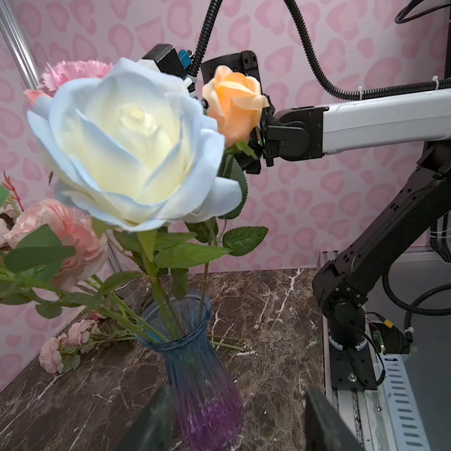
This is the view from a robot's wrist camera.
> how far left right up down to get on the vase
Give it in mm.
Left: 39 mm / down: 274 mm
> Determine if the white rose at (130, 138) is positioned left of the end effector.
Yes
